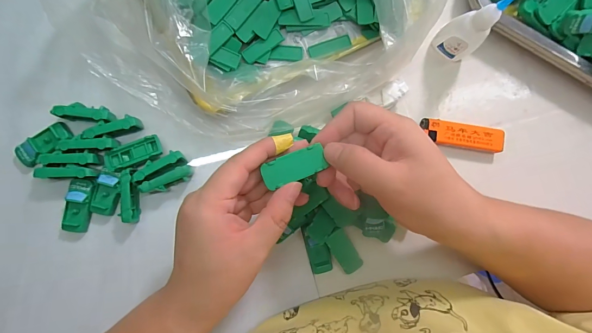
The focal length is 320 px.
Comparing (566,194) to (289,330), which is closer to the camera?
(289,330)

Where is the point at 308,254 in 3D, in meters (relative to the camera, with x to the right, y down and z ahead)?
(0.012, 0.083, 0.295)

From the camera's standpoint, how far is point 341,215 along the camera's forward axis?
0.914 feet

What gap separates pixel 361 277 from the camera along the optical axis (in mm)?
299

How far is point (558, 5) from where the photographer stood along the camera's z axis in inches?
11.39

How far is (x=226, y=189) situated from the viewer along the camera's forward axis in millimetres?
196

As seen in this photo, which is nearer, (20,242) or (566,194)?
(20,242)

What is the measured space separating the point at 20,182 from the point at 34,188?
1.4 centimetres

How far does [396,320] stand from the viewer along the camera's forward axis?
240mm

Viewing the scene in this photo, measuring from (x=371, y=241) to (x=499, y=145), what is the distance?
0.507ft

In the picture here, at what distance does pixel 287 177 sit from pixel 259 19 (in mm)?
159

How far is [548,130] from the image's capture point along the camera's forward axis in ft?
1.075

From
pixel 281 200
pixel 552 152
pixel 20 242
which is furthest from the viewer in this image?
pixel 552 152

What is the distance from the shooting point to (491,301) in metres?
0.247

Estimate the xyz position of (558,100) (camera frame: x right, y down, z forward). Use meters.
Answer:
(0.268, -0.068, 0.322)

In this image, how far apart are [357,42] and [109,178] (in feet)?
0.850

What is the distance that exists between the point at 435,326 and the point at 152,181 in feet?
0.815

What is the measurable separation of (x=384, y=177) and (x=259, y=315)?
0.605 ft

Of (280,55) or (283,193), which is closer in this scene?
(283,193)

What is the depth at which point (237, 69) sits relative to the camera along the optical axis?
0.283 meters

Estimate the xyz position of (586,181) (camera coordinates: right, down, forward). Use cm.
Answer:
(30.9, 1.6, 33.5)

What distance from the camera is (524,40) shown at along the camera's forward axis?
11.92 inches

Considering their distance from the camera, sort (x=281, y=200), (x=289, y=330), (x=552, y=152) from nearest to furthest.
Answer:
(x=281, y=200), (x=289, y=330), (x=552, y=152)
